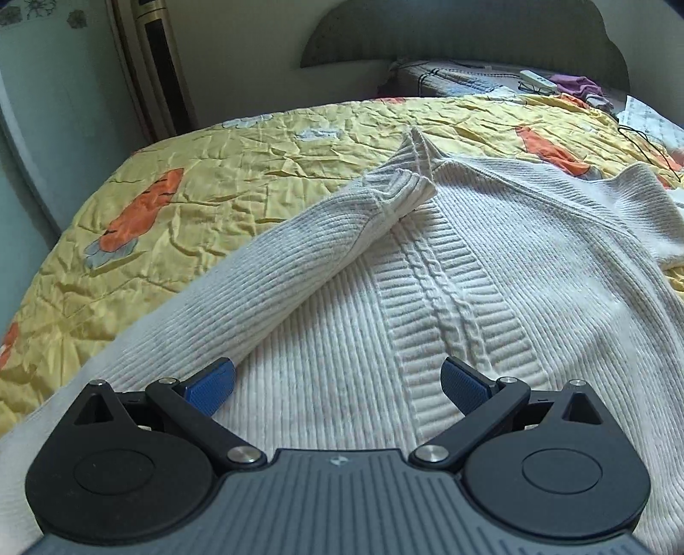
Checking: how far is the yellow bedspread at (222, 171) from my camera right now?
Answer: Maybe 39.9 cm.
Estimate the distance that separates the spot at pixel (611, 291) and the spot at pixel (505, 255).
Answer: The distance is about 10.1 cm.
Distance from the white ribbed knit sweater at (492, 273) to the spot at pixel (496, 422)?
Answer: roughly 17.6 cm
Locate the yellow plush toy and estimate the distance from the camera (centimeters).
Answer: The camera can't see the yellow plush toy from here.
